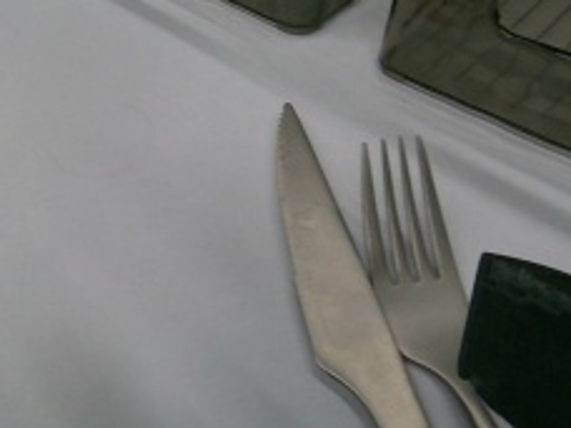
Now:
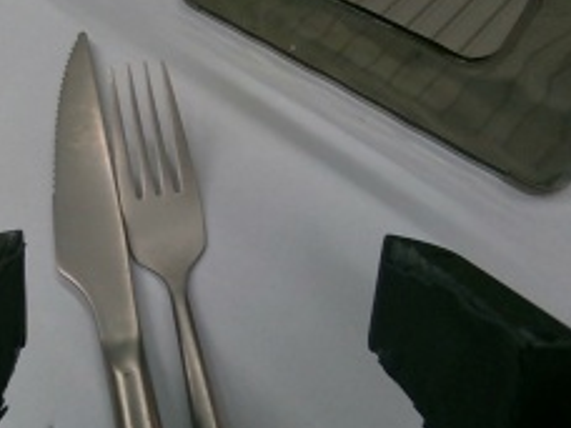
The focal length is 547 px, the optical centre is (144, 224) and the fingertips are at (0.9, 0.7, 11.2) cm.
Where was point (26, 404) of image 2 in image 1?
out of view
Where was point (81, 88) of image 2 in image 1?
[300, 162]
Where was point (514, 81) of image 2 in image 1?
out of view
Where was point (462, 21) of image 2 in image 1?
out of view
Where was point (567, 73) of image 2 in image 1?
out of view
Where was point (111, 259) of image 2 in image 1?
[378, 353]
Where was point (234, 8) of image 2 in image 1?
[445, 78]
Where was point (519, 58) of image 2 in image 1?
out of view
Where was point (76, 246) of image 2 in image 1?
[334, 338]
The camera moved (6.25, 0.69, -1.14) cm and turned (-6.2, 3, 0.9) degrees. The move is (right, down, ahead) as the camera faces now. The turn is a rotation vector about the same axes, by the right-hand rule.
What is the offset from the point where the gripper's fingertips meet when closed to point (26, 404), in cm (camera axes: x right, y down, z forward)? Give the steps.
Match in image 1: out of view, so can't triangulate
Depth by eye ≈ 14.0 cm
Right of the camera = (x − centre x) × depth / focal length = (26 − 144) × 14.0 / 547 = -3.0 cm
Down from the camera = (y − centre y) × depth / focal length = (404 − 224) × 14.0 / 547 = 4.6 cm
From the fingertips = (right, down, depth) − fingertips = (-3.0, 4.6, 14.0) − (0.9, 0.7, 11.2) = (-3.9, 3.9, 2.8) cm
Between the fingers? no
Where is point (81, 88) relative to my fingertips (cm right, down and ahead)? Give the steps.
Match in image 1: (300, 162)
Lens distortion: small
Corrected for the turn = (300, 162) rotated by (6.2, -3, -0.9) degrees = (271, 100)
Disparity in x = 271 − 81 = 190 px
Pixels from centre = 271 − 144 = 127 px
Depth = (focal length × move right − pixels from centre × move ahead) / disparity = (547 × 6.25 − 127 × (-1.14)) / 190 = (3418.75 − (-144.78)) / 190 = 3563.53 / 190 = 18.8 cm
Right of the camera = (x − centre x) × depth / focal length = (81 − 144) × 18.8 / 547 = -2.2 cm
Down from the camera = (y − centre y) × depth / focal length = (88 − 224) × 18.8 / 547 = -4.7 cm
From the fingertips = (right, down, depth) − fingertips = (-2.2, -4.7, 18.8) − (0.9, 0.7, 11.2) = (-3.1, -5.4, 7.6) cm
Between the fingers? no
